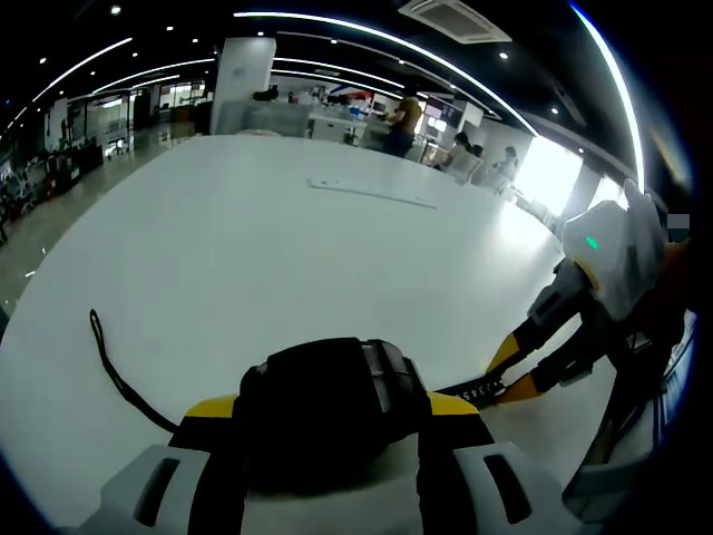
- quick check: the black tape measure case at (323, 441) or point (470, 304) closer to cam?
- The black tape measure case at (323, 441) is closest.
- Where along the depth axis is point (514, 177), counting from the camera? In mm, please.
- Roughly 2965 millimeters from the viewpoint.
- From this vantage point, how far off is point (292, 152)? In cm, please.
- 61.8 centimeters or so.
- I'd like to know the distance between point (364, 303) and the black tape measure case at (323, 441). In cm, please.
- About 16.1 centimeters.
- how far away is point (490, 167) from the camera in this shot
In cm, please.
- Roughly 277.4 centimeters from the viewpoint.
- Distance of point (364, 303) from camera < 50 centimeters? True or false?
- True.
